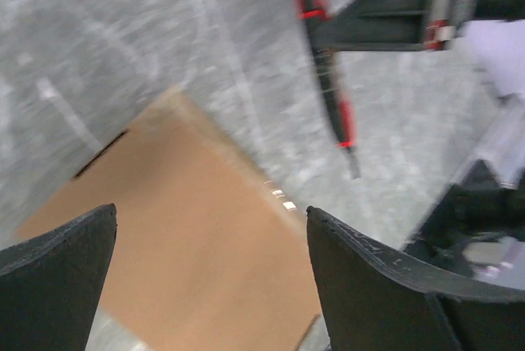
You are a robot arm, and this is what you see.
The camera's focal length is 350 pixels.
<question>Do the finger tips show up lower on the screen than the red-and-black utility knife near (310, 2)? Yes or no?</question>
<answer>Yes.</answer>
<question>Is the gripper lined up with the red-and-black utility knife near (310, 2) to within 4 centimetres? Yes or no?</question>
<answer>No.</answer>
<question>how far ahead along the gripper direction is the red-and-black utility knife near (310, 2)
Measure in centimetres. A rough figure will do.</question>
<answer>20</answer>
